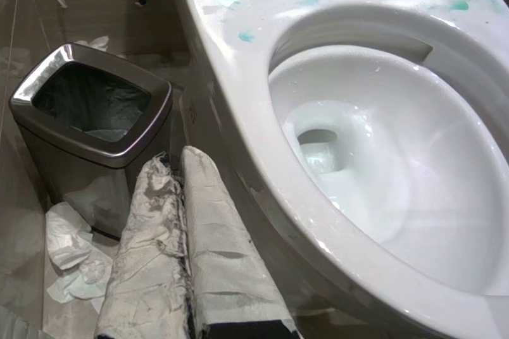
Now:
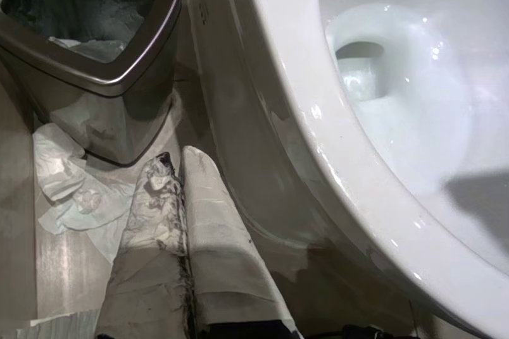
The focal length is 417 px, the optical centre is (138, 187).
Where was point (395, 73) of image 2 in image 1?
[346, 151]
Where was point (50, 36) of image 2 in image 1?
[69, 125]
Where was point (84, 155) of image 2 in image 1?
[91, 231]
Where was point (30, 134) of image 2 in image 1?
[43, 213]
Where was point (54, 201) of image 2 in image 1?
[62, 271]
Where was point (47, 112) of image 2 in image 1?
[61, 194]
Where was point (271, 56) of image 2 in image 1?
[235, 123]
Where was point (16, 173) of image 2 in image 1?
[29, 248]
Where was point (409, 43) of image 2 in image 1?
[354, 129]
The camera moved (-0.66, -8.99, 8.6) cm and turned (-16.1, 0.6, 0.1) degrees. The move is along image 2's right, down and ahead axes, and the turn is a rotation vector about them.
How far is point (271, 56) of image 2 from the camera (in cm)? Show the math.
Match in image 1: (235, 123)
Lens distortion: small
With the camera's turn undone = (235, 123) rotated by (16.1, -0.6, -0.1) degrees = (239, -6)
Shift in y = -6 - 56 = -62 px
Pixels from centre = -6 - 187 = -193 px
Depth = (focal length * move down - pixels from centre * move ahead) / shift = (417 * (-8.99) - (-193) * 8.6) / (-62) = (-3748.83 - (-1659.8)) / (-62) = -2089.03 / (-62) = 33.7 cm
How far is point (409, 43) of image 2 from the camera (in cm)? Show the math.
Match in image 1: (354, 129)
Lens distortion: small
With the camera's turn undone = (354, 129) rotated by (16.1, -0.6, -0.1) degrees = (366, 1)
Shift in x = 366 - 409 = -43 px
Pixels from centre = 366 - 138 = 228 px
Depth = (focal length * move right - pixels from centre * move ahead) / shift = (417 * (-0.66) - 228 * 8.6) / (-43) = (-275.22 - 1960.8) / (-43) = -2236.02 / (-43) = 52.0 cm
